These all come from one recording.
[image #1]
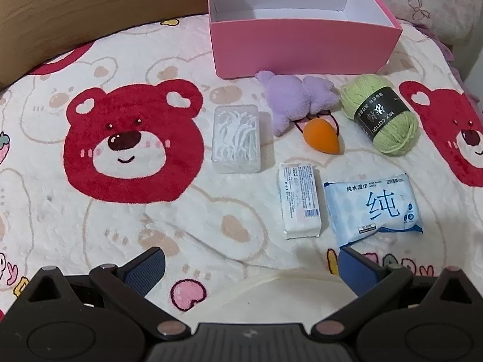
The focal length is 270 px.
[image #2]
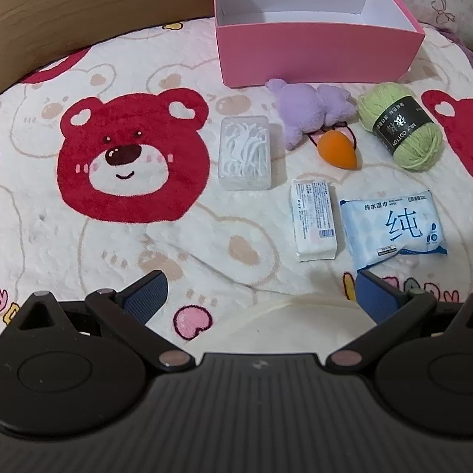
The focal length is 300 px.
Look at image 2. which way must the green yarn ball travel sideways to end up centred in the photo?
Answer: left
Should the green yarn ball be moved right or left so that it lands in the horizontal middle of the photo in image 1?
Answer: left
